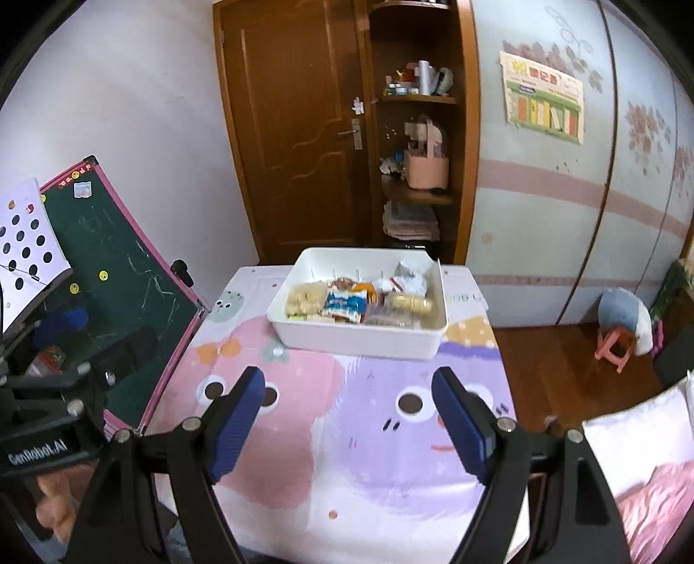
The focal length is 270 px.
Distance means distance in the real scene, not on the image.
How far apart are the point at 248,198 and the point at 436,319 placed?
159.8cm

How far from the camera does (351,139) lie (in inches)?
52.97

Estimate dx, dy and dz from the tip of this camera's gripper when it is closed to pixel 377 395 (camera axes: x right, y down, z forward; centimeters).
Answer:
(4.8, 12.2, 28.7)

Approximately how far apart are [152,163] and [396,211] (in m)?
1.25

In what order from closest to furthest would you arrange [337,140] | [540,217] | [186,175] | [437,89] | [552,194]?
[437,89] → [552,194] → [540,217] → [186,175] → [337,140]

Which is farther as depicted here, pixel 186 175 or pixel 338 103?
pixel 338 103

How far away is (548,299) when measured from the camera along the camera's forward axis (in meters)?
1.15

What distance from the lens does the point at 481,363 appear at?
435 mm

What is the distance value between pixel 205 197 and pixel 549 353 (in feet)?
6.88

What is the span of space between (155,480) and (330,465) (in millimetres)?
317

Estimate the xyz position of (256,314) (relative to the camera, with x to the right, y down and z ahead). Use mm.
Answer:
(-212, 37, 596)

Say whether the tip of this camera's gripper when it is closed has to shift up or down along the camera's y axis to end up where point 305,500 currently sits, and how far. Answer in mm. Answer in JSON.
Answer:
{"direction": "down", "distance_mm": 243}

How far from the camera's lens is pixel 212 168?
1.23m

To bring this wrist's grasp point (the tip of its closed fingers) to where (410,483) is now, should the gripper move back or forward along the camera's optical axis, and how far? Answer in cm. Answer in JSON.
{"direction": "forward", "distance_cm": 16.6}

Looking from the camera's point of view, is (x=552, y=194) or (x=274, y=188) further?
(x=274, y=188)

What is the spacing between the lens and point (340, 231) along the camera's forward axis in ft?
5.78

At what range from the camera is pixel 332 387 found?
0.43 metres

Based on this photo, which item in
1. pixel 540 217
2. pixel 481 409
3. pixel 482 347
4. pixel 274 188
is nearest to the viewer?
pixel 481 409

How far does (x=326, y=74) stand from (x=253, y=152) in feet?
2.21

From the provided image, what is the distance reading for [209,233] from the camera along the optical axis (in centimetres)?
129.6

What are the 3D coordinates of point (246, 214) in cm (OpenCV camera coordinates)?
(-70.5, -58.9, 169.5)

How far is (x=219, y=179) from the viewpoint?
4.339 ft

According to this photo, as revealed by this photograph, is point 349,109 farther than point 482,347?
Yes

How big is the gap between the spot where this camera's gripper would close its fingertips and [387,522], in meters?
0.29

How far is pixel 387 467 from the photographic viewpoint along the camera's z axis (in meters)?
0.32

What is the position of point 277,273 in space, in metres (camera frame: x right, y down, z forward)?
(-0.196, -0.072, 0.723)

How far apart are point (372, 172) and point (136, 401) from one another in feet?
5.14
